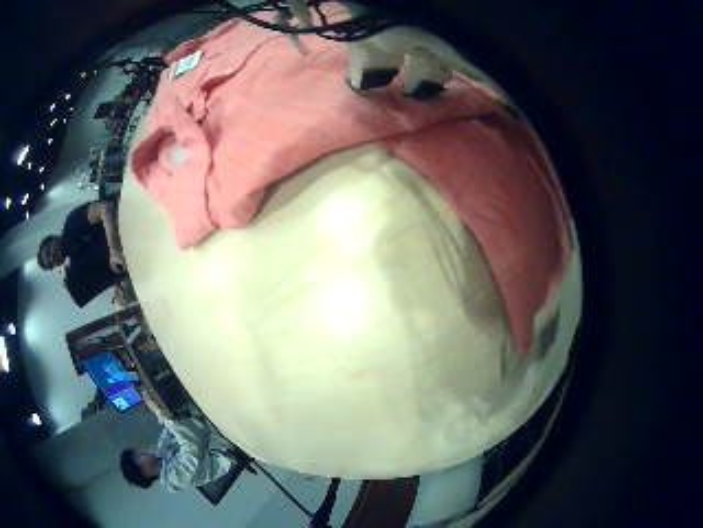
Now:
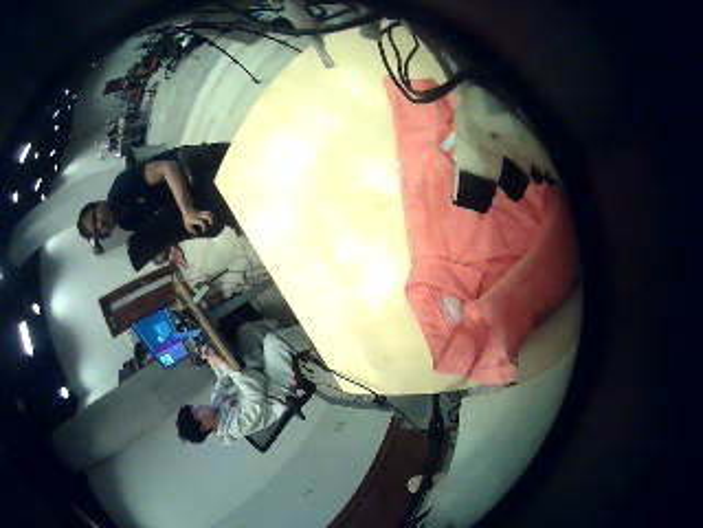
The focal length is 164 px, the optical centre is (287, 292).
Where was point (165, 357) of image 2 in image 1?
[119, 400]
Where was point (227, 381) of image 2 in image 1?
[173, 430]
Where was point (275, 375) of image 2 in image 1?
[214, 425]
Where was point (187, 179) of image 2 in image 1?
[118, 220]
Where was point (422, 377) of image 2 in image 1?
[303, 457]
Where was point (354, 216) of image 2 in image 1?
[151, 235]
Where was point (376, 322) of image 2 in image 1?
[205, 371]
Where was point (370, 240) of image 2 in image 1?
[162, 259]
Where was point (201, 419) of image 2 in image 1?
[141, 464]
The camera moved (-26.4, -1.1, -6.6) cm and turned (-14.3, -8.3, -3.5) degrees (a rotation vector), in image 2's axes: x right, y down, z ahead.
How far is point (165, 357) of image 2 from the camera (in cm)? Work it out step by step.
Same point in image 1: (119, 400)
Lens distortion: too large to triangulate
Depth ≈ 151.3 cm
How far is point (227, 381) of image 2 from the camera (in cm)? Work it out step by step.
Same point in image 1: (173, 430)
Lens distortion: too large to triangulate
Depth ≈ 123.6 cm
